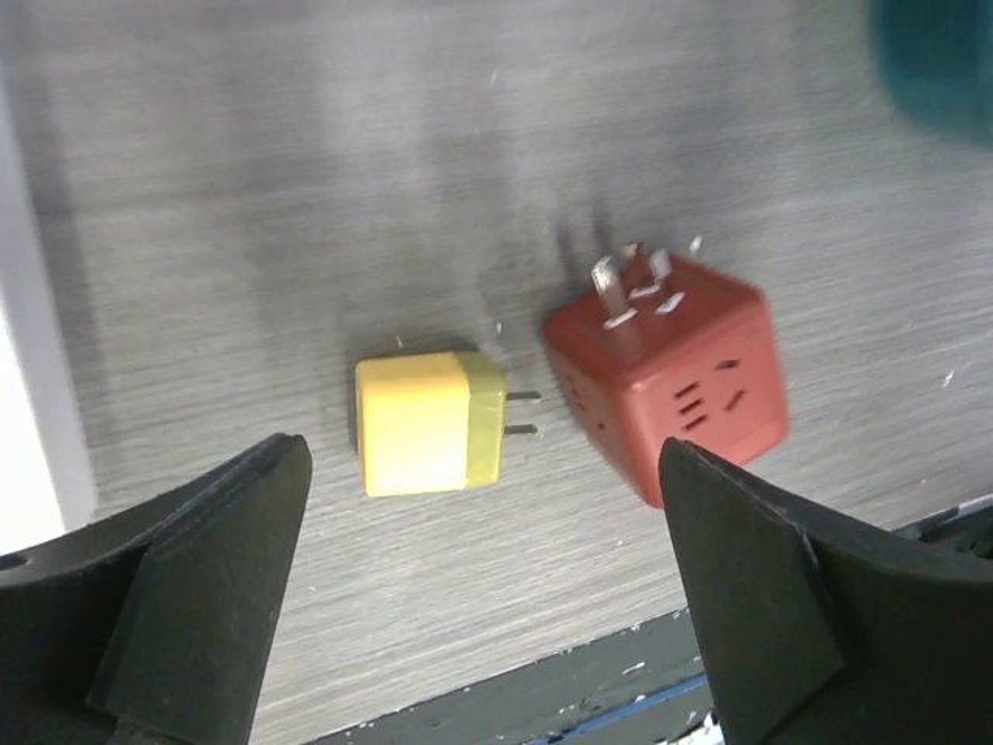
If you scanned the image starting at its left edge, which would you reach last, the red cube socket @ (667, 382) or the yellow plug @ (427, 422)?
the red cube socket
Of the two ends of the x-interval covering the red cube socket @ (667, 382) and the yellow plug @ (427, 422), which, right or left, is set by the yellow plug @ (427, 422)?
left
